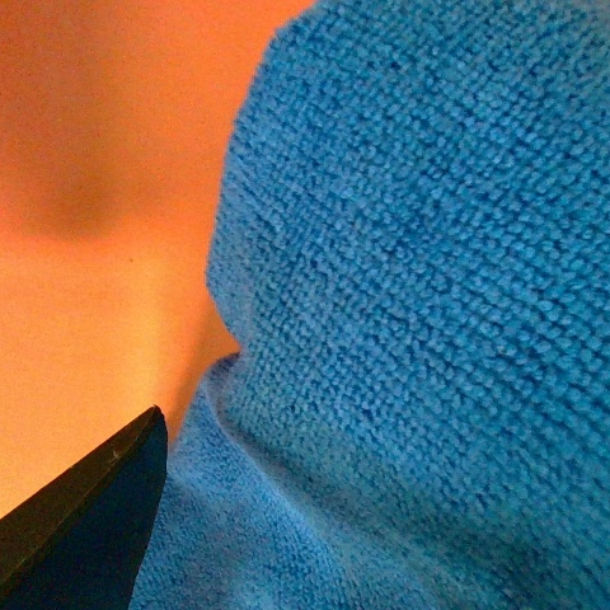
What two moves in the plane normal to the approach direction would put the TCP in line with the bright blue towel near (467, 305)? In cm, please.
right: 1.1, up: 3.7

